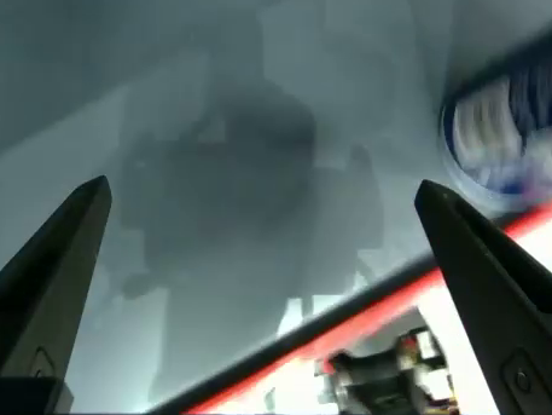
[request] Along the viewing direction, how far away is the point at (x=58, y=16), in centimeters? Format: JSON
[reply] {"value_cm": 18.1}
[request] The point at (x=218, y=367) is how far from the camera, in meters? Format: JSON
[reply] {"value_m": 0.175}
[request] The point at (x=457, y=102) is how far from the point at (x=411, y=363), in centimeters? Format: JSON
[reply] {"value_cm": 12.0}
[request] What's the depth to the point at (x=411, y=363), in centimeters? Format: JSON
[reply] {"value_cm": 18.7}
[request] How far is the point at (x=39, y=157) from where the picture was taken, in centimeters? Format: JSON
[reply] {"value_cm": 17.6}
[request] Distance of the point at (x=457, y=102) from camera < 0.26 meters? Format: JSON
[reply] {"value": true}
